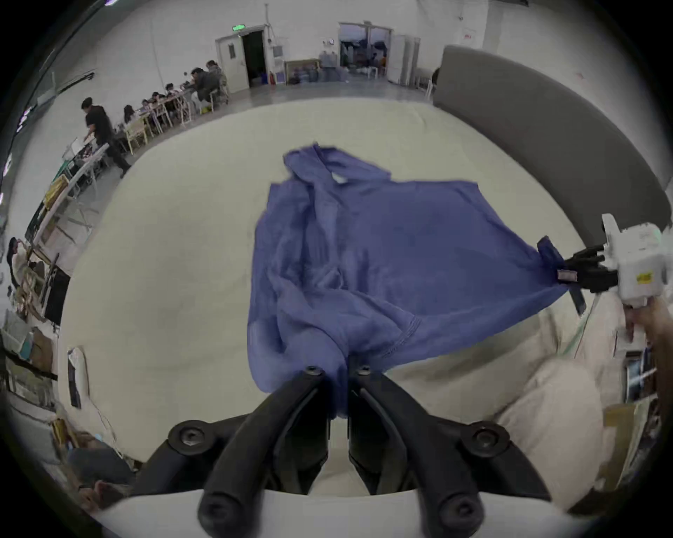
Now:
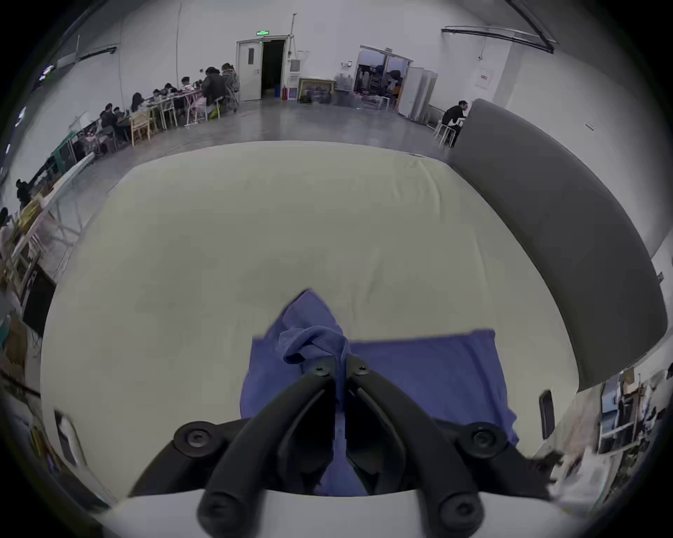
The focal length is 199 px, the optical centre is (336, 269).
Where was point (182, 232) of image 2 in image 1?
[208, 162]
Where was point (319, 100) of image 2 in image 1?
[307, 79]
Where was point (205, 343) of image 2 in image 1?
[233, 210]
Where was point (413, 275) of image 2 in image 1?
[408, 159]
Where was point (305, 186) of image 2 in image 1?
[307, 121]
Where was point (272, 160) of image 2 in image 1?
[276, 113]
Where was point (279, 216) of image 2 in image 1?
[290, 137]
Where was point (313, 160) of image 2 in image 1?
[311, 108]
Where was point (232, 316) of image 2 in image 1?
[257, 189]
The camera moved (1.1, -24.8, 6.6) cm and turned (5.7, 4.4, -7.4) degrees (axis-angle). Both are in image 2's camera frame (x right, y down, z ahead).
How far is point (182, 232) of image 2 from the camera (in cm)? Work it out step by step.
Same point in image 1: (208, 162)
Lens distortion: too large to triangulate
Depth by eye ≈ 43.2 cm
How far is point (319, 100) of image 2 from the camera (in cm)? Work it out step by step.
Same point in image 1: (307, 79)
Lens distortion: too large to triangulate
Depth by eye ≈ 415.0 cm
